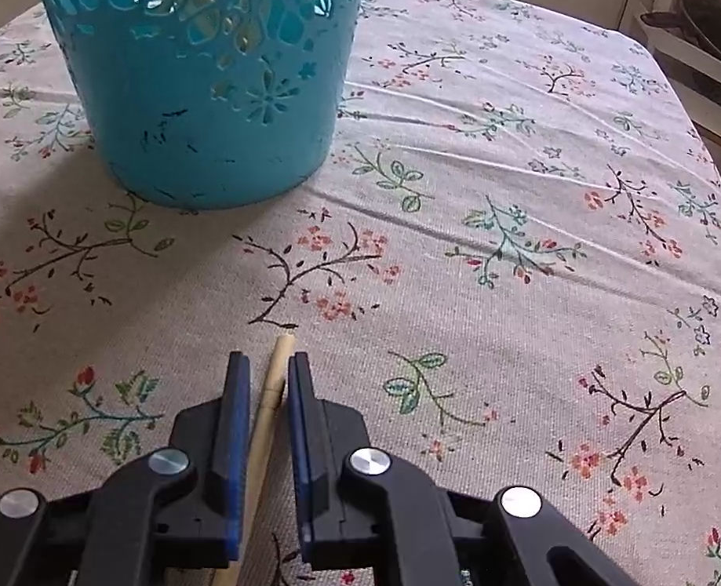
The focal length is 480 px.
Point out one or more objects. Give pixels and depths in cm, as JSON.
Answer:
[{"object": "table", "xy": [542, 214], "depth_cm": 18.5}]

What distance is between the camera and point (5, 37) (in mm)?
231

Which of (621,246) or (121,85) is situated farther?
(621,246)

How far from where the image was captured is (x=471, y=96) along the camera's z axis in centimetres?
23.1

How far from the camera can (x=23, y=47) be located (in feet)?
0.73

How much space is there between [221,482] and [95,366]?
0.07m

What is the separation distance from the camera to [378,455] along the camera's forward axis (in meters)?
0.08

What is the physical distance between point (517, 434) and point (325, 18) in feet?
0.43

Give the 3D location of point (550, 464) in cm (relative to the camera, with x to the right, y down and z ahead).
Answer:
(5.5, 4.9, 12.4)

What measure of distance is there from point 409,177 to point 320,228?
4.6cm

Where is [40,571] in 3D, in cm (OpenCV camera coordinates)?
(-4.5, 4.4, 5.2)

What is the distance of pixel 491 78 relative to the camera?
0.25 m

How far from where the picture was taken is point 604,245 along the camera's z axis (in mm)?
180

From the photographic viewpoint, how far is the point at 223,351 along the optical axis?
133mm

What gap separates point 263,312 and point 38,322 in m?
0.07

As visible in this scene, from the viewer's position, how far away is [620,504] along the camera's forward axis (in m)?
0.12

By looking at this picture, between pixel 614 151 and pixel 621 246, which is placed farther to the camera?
pixel 614 151

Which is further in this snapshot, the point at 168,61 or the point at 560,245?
the point at 560,245
